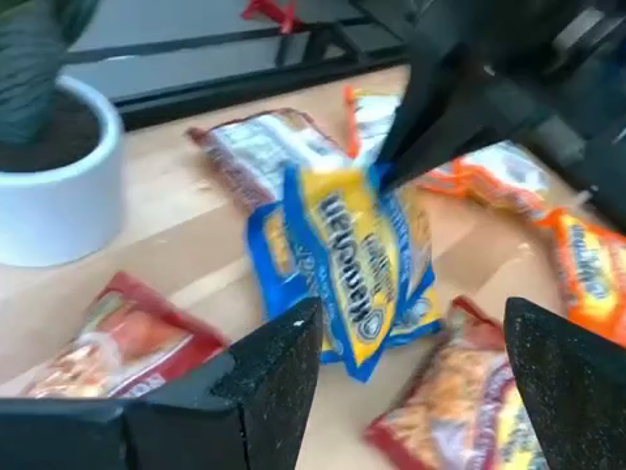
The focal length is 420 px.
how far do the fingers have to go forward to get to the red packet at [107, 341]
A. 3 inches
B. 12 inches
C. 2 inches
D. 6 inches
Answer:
A
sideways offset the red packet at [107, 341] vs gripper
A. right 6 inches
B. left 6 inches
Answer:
B
